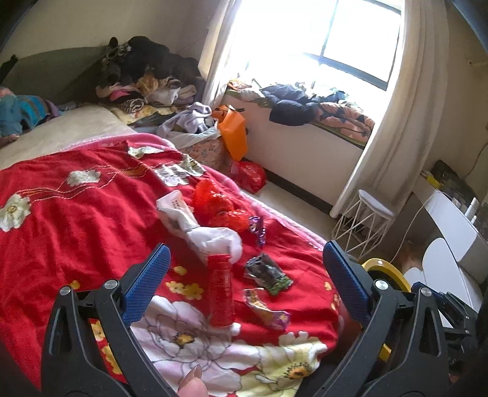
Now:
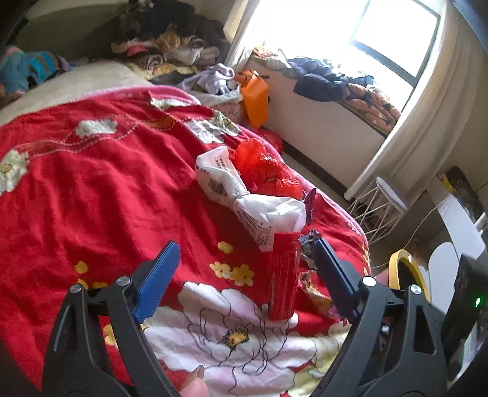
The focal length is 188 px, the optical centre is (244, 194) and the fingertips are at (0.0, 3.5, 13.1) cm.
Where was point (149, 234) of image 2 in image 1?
[122, 260]
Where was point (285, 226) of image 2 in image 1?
[220, 251]
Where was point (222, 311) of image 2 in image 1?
[172, 317]
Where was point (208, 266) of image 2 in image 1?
[165, 283]
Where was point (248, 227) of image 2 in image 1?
[197, 254]
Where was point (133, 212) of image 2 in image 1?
[111, 245]
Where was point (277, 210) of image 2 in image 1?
[213, 238]
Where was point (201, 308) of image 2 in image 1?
[157, 314]
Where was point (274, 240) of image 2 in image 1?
[208, 263]
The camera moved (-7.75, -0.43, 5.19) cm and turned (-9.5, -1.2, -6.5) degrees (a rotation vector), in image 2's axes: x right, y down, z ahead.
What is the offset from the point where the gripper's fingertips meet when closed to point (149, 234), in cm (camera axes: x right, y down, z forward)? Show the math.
Match in image 1: (122, 260)
Lens distortion: too large to triangulate
Depth by eye ~ 18.0 cm
Right of the camera ~ -10.1 cm
Down from the camera ~ 4.3 cm
From the fingertips = (right, down, depth) - fingertips = (-10.1, 4.3, 18.0) - (0.0, 3.5, 13.1) = (-10.1, 0.8, 4.9) cm
Between the fingers? no
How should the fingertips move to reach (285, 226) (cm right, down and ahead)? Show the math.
Match in image 1: (220, 251)
Lens distortion: small
Corrected for the turn = (220, 251) rotated by (9.5, 1.2, 6.5) degrees = (220, 216)
Parallax in x = 220 - 285 = -65 px
Pixels from centre = 220 - 244 = -24 px
Depth = (focal length * move right - pixels from centre * move ahead) / parallax = (188 * (-7.75) - (-24) * 5.19) / (-65) = (-1457 - (-124.56)) / (-65) = -1332.44 / (-65) = 20.5 cm
Right of the camera = (x - centre x) * depth / focal length = (285 - 244) * 20.5 / 188 = 4.5 cm
Down from the camera = (y - centre y) * depth / focal length = (226 - 194) * 20.5 / 188 = 3.5 cm
From the fingertips = (right, down, depth) - fingertips = (4.5, 3.5, 20.5) - (0.0, 3.5, 13.1) = (4.5, 0.0, 7.4) cm
Between the fingers? no
